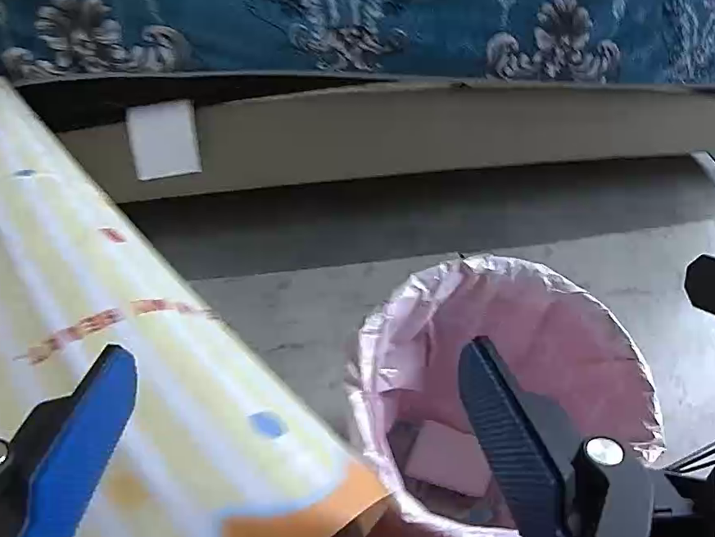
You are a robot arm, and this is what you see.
Taking x to grow rightward, would the offset dx = x_object - x_centre for the white foam block at x=163, y=130 be positive or negative?
Answer:
Negative
Which way should the white foam block at x=163, y=130 slide to reach the nearer side edge of the photo, right or left?
Answer:
Left
